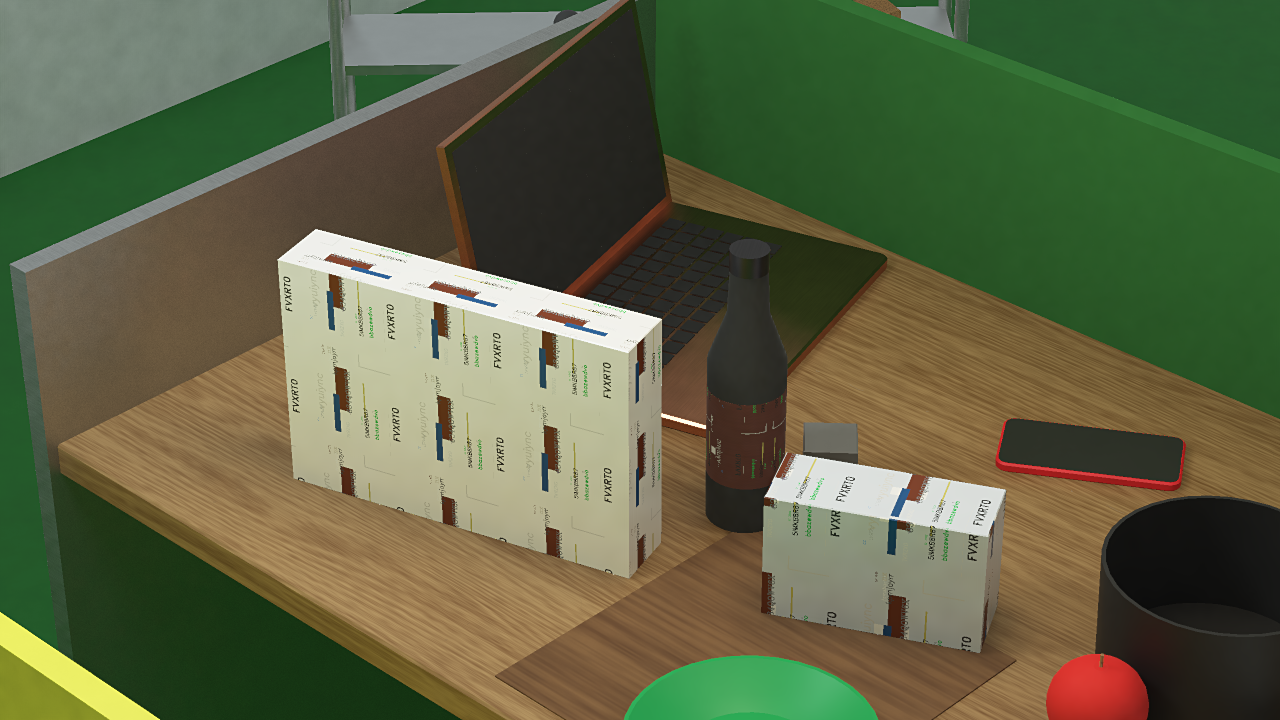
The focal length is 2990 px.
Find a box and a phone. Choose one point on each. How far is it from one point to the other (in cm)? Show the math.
Box: pixel (882, 551), depth ≈ 212.8 cm
Phone: pixel (1091, 454), depth ≈ 235.8 cm
Gap across the image ≈ 19.3 cm
Depth gap = 235.8 - 212.8 = 23.0 cm
Total distance = √(gap across the image² + depth gap²) = √(19.3² + 23.0²) = 30.0 cm
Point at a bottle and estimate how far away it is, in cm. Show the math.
Pixel: (745, 396)
Edges: (707, 385), (786, 386)
Size in pixels = √((786 - 707)² + (386 - 385)²) = 79 px
Real size ≈ 5.9 cm
Distance = focal length · real size / size in pixels = 2990 · 5.9 / 79 = 223.3 cm
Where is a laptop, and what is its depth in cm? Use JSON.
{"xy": [615, 219], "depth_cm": 262.2}
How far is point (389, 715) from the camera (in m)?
2.83
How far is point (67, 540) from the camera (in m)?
2.43
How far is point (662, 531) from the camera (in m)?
2.28
